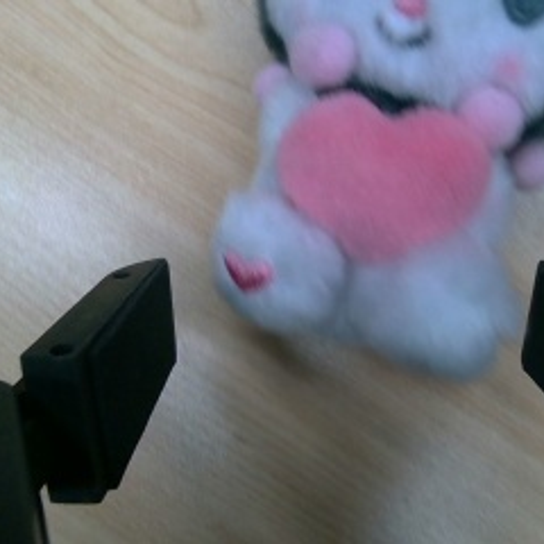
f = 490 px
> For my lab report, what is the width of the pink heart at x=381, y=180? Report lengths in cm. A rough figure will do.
2
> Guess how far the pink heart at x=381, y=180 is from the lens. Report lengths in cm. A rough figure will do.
7
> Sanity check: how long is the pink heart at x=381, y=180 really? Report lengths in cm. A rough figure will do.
3
